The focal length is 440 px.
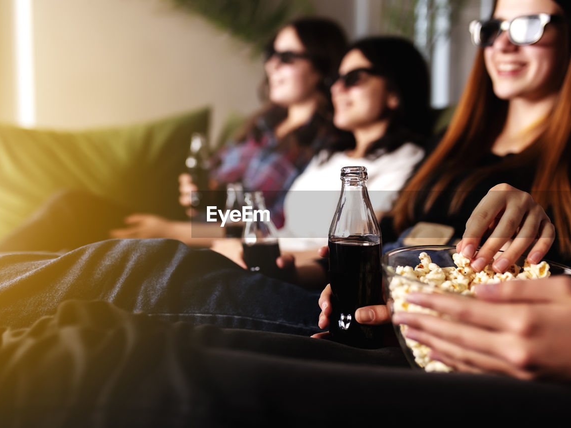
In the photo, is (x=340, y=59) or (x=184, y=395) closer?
(x=184, y=395)

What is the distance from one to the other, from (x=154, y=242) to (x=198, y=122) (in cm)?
109

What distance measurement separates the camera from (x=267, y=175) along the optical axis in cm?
158

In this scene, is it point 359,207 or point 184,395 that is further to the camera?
point 359,207

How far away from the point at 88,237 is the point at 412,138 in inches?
36.8

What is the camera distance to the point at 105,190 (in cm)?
148

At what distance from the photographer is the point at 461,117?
40.6 inches

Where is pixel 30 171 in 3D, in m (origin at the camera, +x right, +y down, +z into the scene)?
(-0.79, -0.13, 1.38)

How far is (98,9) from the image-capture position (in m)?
2.03

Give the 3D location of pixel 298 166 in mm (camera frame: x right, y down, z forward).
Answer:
(45, -164, 1542)

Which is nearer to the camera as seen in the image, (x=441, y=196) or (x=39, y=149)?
(x=441, y=196)

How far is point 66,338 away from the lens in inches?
15.6

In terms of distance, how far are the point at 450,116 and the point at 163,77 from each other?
4.78 ft

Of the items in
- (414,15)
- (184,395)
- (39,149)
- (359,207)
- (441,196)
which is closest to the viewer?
(184,395)

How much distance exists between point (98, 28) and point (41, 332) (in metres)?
1.99

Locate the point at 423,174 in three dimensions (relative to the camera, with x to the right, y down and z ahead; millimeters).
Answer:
(318, -90, 1019)

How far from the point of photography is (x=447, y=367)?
0.41 metres

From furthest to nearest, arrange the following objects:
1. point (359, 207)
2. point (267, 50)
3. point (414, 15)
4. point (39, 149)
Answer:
point (414, 15) > point (267, 50) > point (39, 149) > point (359, 207)

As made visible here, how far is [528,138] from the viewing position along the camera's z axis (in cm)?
87

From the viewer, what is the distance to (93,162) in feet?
4.88

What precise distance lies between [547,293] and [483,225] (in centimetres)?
16

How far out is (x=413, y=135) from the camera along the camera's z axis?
1.27 metres

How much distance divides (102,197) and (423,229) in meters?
0.95
